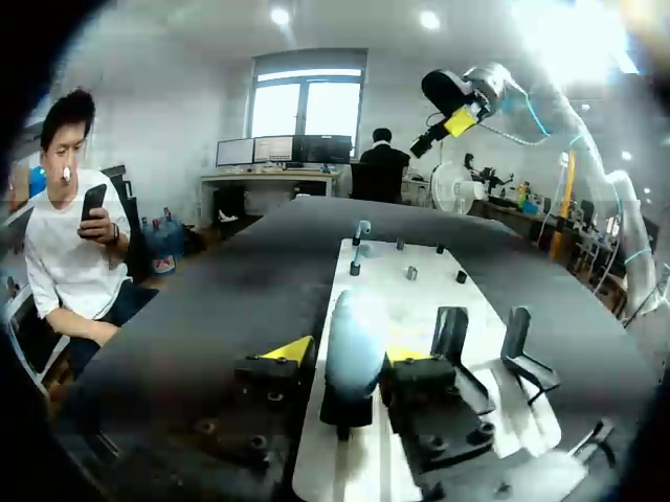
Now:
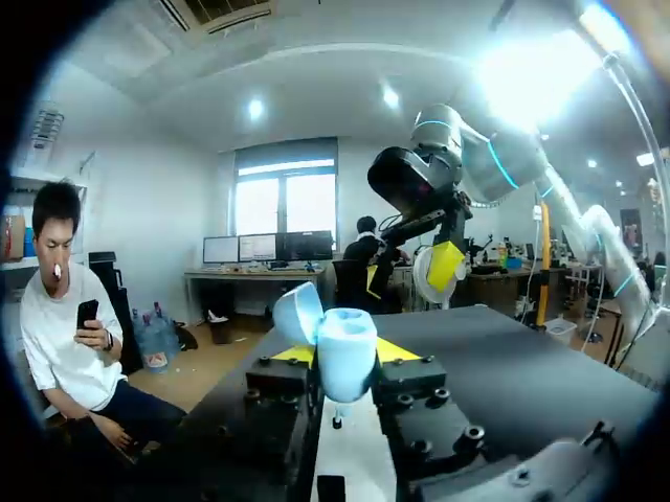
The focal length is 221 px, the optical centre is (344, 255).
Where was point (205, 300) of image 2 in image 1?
[216, 201]
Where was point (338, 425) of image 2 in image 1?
[355, 268]
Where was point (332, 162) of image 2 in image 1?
[359, 72]
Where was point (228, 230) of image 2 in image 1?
[244, 133]
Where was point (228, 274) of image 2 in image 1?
[241, 174]
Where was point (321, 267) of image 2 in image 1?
[338, 170]
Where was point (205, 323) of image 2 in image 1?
[215, 224]
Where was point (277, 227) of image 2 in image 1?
[296, 130]
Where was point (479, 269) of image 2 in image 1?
[496, 200]
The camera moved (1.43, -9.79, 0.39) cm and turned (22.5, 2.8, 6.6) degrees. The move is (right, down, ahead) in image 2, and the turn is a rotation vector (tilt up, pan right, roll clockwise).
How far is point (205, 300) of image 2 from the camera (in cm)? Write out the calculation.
Same point in image 1: (216, 201)
Lens distortion: too large to triangulate
Depth by eye ≈ 253.0 cm
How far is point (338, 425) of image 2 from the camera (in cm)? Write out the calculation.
Same point in image 1: (355, 268)
Lens distortion: too large to triangulate
Depth by eye ≈ 19.8 cm
